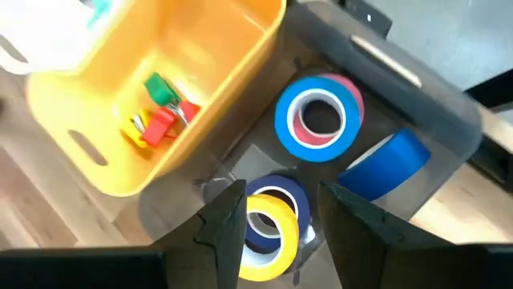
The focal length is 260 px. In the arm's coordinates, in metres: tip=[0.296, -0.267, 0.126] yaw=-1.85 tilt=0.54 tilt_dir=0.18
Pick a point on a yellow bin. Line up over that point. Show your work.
Yellow bin: pixel (240, 48)
Going straight down, the gripper lands at: (309, 180)
Gap right in the image ≈ -0.065 m
Gap up in the image ≈ 0.129 m
Image right, in the arm's axes = (cos(yaw), sin(yaw)) = (cos(-1.85), sin(-1.85)) = (-0.276, -0.961)
Image up, in the arm's axes = (-sin(yaw), cos(yaw)) = (0.961, -0.276)
Move = gap right × image right + gap up × image up = -0.065 × (-0.276, -0.961) + 0.129 × (0.961, -0.276) = (0.142, 0.027) m
Goal = tip + move = (0.296, -0.267) + (0.142, 0.027) = (0.438, -0.240) m
Distance to move = √(0.142² + 0.027²) = 0.145 m
Lined up before the move (within 0.02 m)? 0.145 ≥ 0.02, so no
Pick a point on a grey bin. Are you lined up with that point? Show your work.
Grey bin: pixel (437, 104)
Going straight down, the gripper lands at: (309, 180)
Gap right in the image ≈ 0.085 m
Gap up in the image ≈ 0.049 m
Image right, in the arm's axes = (cos(yaw), sin(yaw)) = (cos(-1.85), sin(-1.85)) = (-0.276, -0.961)
Image up, in the arm's axes = (-sin(yaw), cos(yaw)) = (0.961, -0.276)
Move = gap right × image right + gap up × image up = 0.085 × (-0.276, -0.961) + 0.049 × (0.961, -0.276) = (0.024, -0.095) m
Goal = tip + move = (0.296, -0.267) + (0.024, -0.095) = (0.320, -0.362) m
Distance to move = √(0.024² + (-0.095)²) = 0.098 m
Lined up (within 0.02 m)? 0.098 ≥ 0.02, so no
